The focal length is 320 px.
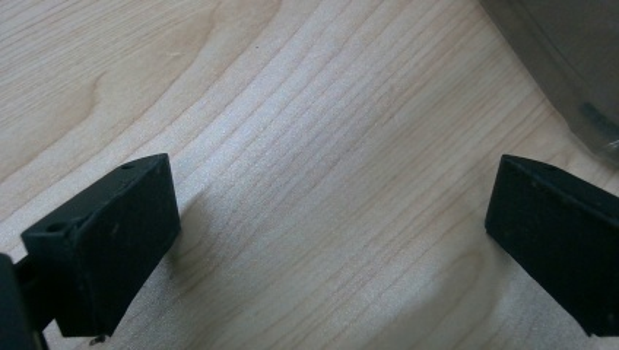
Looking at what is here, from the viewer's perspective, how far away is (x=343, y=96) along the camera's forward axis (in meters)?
0.114

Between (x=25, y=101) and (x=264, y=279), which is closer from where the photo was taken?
(x=264, y=279)

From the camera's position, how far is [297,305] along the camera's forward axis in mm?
89

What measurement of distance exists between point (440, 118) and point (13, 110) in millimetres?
150

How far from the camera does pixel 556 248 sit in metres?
0.066

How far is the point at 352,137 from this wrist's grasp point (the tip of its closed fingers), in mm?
13

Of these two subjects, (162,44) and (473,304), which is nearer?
(473,304)

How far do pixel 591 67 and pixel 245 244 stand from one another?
14.0cm

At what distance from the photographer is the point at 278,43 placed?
0.123 m

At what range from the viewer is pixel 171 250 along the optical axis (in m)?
0.094

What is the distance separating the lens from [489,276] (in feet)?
0.300

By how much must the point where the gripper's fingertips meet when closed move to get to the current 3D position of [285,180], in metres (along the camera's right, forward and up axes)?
(-0.013, -0.005, -0.006)

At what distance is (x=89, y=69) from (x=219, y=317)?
10.3 cm

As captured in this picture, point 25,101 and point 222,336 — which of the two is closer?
point 222,336

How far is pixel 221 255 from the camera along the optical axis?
9.3cm

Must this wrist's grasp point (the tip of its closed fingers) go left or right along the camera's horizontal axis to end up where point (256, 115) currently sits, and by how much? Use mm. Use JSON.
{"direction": "left", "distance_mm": 23}

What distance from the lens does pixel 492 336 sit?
0.086m

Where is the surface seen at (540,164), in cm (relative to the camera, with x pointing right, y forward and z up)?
(5.7, 7.7, 0.3)

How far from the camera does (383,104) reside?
0.113 meters

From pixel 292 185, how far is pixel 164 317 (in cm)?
5.2

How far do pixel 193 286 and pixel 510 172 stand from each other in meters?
0.089

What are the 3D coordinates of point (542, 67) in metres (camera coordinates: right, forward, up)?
(0.088, 0.118, 0.041)

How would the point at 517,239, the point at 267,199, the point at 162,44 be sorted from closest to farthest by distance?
1. the point at 517,239
2. the point at 267,199
3. the point at 162,44

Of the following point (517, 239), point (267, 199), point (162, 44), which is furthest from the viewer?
point (162, 44)

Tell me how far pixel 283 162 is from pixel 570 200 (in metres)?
0.074

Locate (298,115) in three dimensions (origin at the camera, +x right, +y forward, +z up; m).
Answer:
(-0.004, 0.111, 0.021)

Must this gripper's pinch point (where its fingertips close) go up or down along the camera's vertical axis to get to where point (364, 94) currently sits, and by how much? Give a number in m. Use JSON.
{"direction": "up", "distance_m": 0.025}
